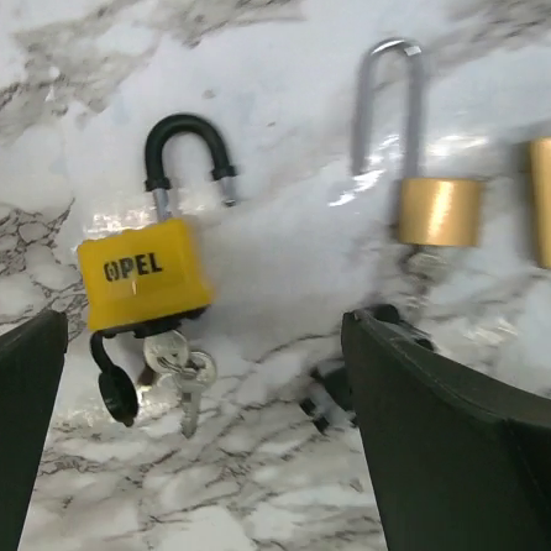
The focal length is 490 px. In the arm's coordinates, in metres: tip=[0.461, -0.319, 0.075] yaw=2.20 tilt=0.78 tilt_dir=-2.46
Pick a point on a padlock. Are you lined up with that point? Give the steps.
Padlock: at (145, 282)
Spot straight below the gripper: (211, 302)
Offset right in the picture ≈ -0.025 m
Offset up in the picture ≈ 0.008 m
Picture right, in the arm's axes = (cos(yaw), sin(yaw)) = (cos(2.20), sin(2.20)) = (-0.589, 0.808)
Picture up, in the arm's axes = (-sin(yaw), cos(yaw)) = (-0.808, -0.589)
Move = offset right * picture right + offset up * picture up = -0.025 * (-0.589, 0.808) + 0.008 * (-0.808, -0.589) = (0.008, -0.025) m
Goal = tip + move = (0.461, -0.319) + (0.008, -0.025) = (0.469, -0.344) m
Distance to move = sqrt(0.008^2 + (-0.025)^2) = 0.026 m
Lined up (within 0.02 m)? 0.026 >= 0.02, so no
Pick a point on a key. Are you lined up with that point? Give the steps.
Key: at (194, 378)
Spot straight below the gripper: (211, 302)
Offset right in the picture ≈ -0.010 m
Offset up in the picture ≈ -0.039 m
Picture right, in the arm's axes = (cos(yaw), sin(yaw)) = (cos(2.20), sin(2.20)) = (-0.589, 0.808)
Picture up, in the arm's axes = (-sin(yaw), cos(yaw)) = (-0.808, -0.589)
Move = offset right * picture right + offset up * picture up = -0.010 * (-0.589, 0.808) + (-0.039) * (-0.808, -0.589) = (0.037, 0.015) m
Goal = tip + move = (0.461, -0.319) + (0.037, 0.015) = (0.498, -0.304) m
Distance to move = sqrt(0.037^2 + 0.015^2) = 0.040 m
Lined up (within 0.02 m)? 0.040 >= 0.02, so no
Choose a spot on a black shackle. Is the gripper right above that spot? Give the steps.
Black shackle: at (180, 124)
Spot straight below the gripper: (211, 302)
Offset right in the picture ≈ -0.014 m
Offset up in the picture ≈ 0.068 m
Picture right, in the arm's axes = (cos(yaw), sin(yaw)) = (cos(2.20), sin(2.20)) = (-0.589, 0.808)
Picture up, in the arm's axes = (-sin(yaw), cos(yaw)) = (-0.808, -0.589)
Move = offset right * picture right + offset up * picture up = -0.014 * (-0.589, 0.808) + 0.068 * (-0.808, -0.589) = (-0.047, -0.051) m
Goal = tip + move = (0.461, -0.319) + (-0.047, -0.051) = (0.414, -0.370) m
Distance to move = sqrt((-0.047)^2 + (-0.051)^2) = 0.069 m
Lined up (within 0.02 m)? 0.069 >= 0.02, so no
